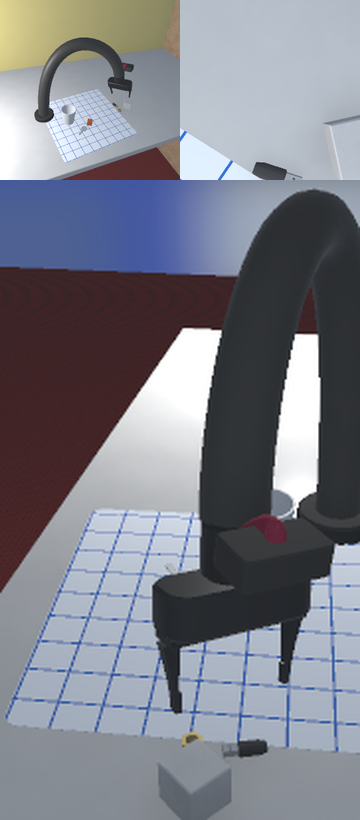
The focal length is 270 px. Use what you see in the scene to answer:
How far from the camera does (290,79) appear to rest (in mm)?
200

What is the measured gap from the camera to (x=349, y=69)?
198 millimetres

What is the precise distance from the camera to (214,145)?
0.200 m

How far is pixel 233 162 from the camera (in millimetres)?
198

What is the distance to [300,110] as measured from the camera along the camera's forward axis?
0.198 meters

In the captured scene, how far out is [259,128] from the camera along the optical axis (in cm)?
19.9

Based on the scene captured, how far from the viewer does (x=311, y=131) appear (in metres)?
0.196

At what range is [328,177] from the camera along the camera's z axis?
0.628 ft
